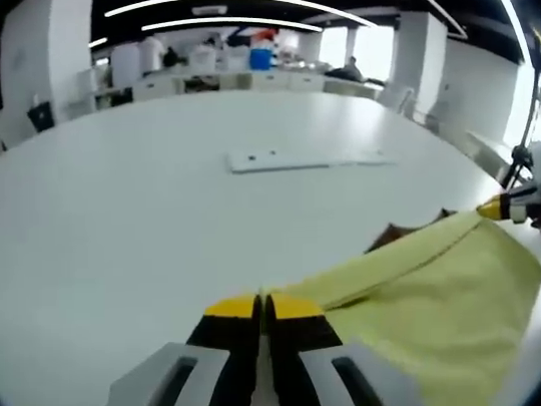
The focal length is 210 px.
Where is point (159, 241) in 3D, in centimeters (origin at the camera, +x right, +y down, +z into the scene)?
(-8.9, 3.1, 15.3)

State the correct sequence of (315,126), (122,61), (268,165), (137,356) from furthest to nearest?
(122,61) → (315,126) → (268,165) → (137,356)

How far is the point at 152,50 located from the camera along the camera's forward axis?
9.067ft

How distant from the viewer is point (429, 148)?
42.6 centimetres

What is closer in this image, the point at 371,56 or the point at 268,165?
the point at 268,165

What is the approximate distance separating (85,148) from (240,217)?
0.38 metres

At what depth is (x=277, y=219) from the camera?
18.6 cm

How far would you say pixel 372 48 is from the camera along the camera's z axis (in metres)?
3.81

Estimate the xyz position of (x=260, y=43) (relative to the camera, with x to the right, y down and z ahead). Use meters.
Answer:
(-0.207, -4.322, 4.606)

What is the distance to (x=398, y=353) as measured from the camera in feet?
0.28

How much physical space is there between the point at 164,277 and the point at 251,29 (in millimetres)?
6497

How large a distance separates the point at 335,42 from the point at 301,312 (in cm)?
656.9

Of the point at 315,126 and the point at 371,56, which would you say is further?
the point at 371,56

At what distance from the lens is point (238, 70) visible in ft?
5.88

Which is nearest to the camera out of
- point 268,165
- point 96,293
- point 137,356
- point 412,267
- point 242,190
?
point 137,356

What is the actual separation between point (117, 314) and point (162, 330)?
0.04 m

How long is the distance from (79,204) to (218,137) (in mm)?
230

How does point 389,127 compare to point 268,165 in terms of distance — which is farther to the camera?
point 389,127

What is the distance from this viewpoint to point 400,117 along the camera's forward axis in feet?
2.21

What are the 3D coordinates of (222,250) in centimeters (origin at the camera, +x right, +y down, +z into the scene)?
(-3.5, 3.5, 15.4)

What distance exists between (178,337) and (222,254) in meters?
0.07

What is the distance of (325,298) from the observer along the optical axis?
11.7 centimetres

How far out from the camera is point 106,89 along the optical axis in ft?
4.53
